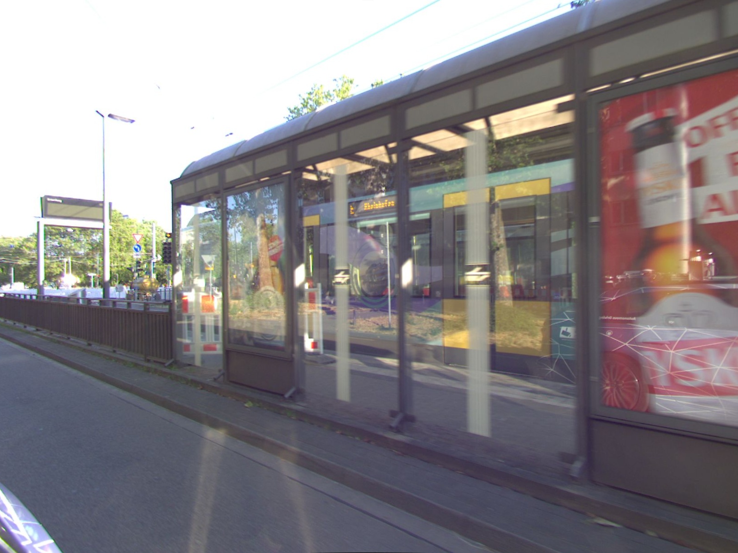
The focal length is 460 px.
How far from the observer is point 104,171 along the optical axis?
8.85 meters

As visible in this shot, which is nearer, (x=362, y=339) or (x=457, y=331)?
(x=457, y=331)

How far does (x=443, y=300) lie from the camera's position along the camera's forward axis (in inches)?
254

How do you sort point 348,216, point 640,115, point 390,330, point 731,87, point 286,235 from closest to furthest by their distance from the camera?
point 731,87 < point 640,115 < point 348,216 < point 286,235 < point 390,330

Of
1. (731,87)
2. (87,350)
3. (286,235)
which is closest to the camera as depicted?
(731,87)

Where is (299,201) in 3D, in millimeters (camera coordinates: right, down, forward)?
(-695, -728, 4598)

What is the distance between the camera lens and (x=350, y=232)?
403cm

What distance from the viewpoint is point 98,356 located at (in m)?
8.18

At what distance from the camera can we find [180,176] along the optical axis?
624cm

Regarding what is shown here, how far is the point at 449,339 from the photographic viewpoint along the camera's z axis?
6.39 meters

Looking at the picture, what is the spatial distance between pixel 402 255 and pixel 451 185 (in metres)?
3.15

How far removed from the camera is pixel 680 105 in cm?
238

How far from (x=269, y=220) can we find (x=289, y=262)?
1.85 feet

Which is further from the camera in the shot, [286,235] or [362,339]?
[362,339]

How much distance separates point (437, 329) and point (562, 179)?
253 centimetres

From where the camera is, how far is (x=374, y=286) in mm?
7443

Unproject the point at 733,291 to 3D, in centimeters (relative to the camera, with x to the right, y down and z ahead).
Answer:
(177, 7, 223)

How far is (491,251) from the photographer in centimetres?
312

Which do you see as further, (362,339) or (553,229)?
(362,339)

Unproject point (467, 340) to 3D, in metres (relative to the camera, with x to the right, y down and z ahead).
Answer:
(1.31, 0.82, 6.09)

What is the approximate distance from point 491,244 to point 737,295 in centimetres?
134

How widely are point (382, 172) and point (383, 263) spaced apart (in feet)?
5.86

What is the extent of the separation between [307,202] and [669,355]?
13.1 ft
